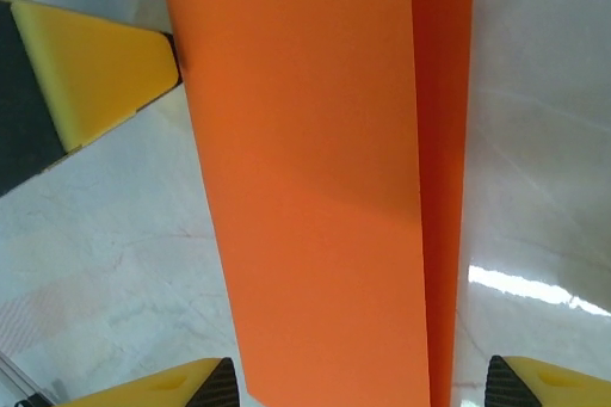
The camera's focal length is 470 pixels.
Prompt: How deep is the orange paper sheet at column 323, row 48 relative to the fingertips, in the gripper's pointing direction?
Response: 4.4 centimeters more.

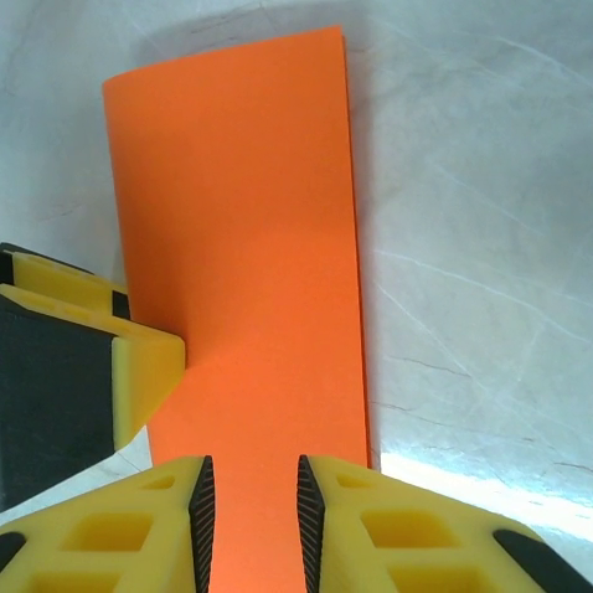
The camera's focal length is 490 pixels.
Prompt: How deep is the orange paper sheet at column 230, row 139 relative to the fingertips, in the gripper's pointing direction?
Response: 9.7 centimeters more.

